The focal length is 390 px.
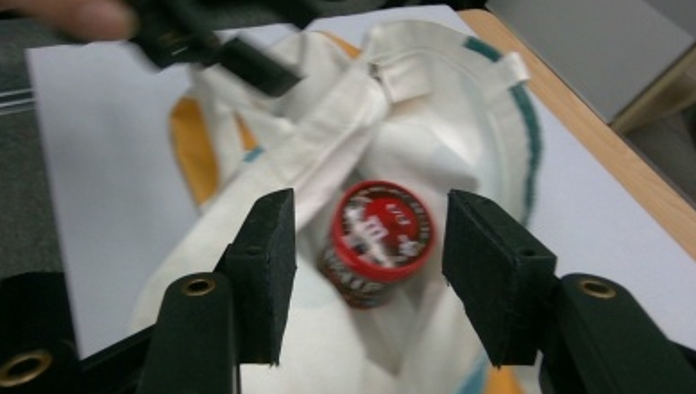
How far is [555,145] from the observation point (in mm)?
427

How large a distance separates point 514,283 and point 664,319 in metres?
0.36

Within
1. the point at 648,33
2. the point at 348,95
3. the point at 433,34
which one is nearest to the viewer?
the point at 348,95

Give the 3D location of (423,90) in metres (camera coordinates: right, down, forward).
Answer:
(0.060, -0.085, 0.310)

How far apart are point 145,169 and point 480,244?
297 millimetres

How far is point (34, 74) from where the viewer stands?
0.34 m

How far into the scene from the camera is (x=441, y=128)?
0.31 meters

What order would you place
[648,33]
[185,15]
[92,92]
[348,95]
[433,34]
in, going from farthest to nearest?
[648,33]
[92,92]
[433,34]
[348,95]
[185,15]

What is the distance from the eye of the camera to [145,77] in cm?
36.1

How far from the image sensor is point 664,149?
1449 millimetres

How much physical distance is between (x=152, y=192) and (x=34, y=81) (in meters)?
0.16

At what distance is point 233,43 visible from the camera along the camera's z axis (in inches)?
7.16

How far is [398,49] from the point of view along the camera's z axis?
0.29 meters

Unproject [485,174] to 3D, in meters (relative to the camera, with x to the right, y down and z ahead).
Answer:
(0.102, -0.017, 0.291)

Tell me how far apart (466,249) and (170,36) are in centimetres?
15.1

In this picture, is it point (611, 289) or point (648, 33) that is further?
point (648, 33)

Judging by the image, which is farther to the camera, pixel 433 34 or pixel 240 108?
pixel 433 34

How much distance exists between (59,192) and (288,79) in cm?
21.4

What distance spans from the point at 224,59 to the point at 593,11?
4.867 ft

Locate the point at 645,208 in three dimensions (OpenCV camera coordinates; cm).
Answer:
(32.2, 1.3, 42.7)

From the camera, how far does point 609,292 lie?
0.07m

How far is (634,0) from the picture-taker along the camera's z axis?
46.30 inches

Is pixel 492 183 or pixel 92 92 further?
pixel 92 92
